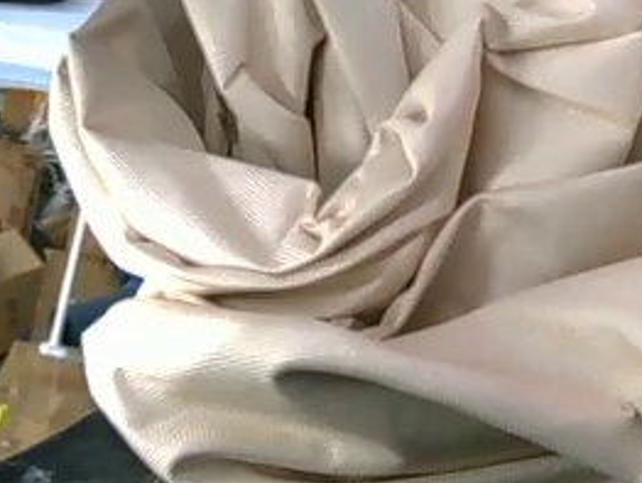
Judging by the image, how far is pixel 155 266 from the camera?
0.244 ft

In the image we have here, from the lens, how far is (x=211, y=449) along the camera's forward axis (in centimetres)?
6.9

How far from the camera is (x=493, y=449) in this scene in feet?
0.203

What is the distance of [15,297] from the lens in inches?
146.99

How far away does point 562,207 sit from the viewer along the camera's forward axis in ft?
0.227

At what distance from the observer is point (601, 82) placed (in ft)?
0.231

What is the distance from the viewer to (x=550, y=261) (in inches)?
2.76
